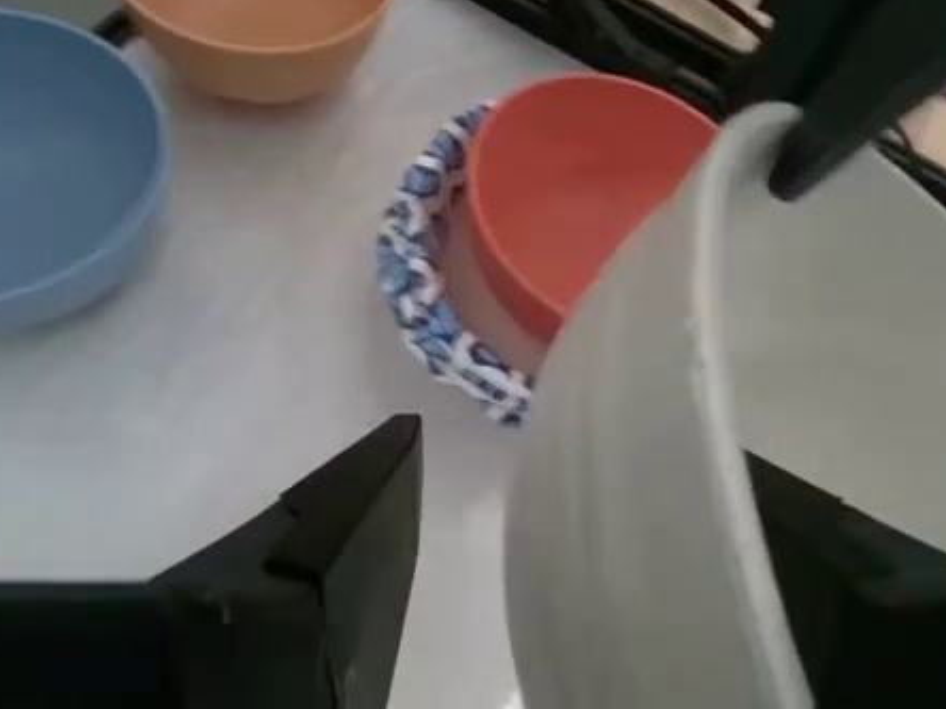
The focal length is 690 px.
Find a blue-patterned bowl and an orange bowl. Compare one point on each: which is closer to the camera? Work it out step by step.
Blue-patterned bowl: at (465, 365), depth ≈ 29.8 cm
Orange bowl: at (256, 13), depth ≈ 41.5 cm
Comparison: 29.8 < 41.5
Closer: blue-patterned bowl
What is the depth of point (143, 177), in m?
0.318
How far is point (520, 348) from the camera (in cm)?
30.6
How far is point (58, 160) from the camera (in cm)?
33.9
